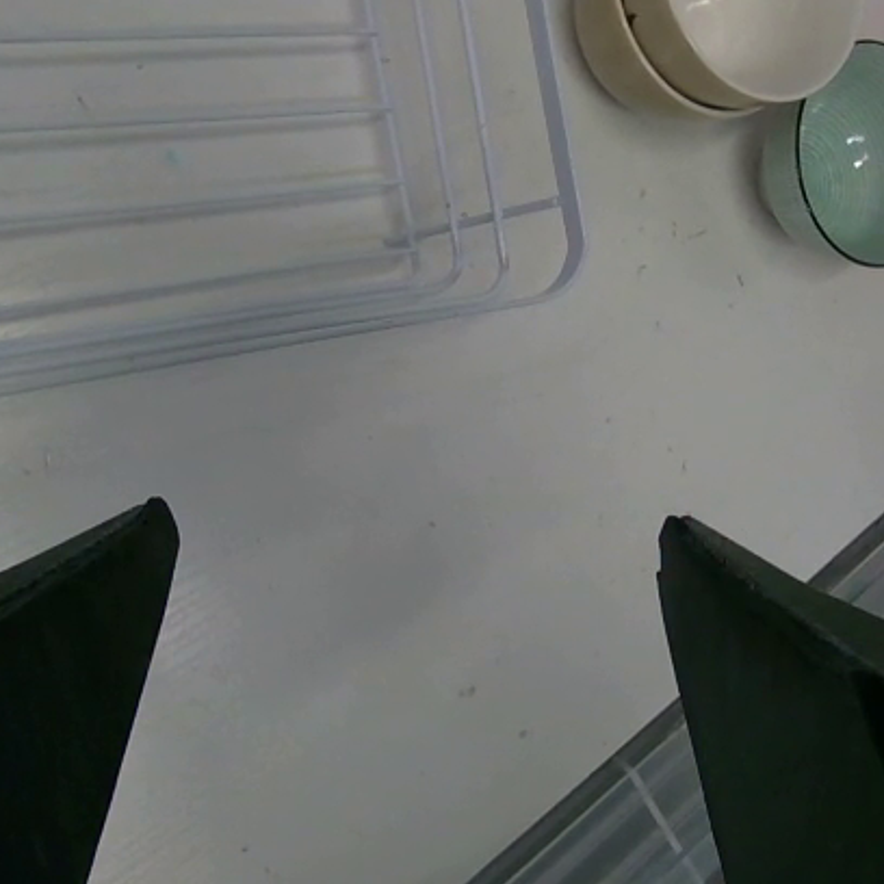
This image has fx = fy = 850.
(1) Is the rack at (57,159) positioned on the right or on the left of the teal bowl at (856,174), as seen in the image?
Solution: left
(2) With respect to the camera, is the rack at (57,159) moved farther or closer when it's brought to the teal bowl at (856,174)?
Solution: farther
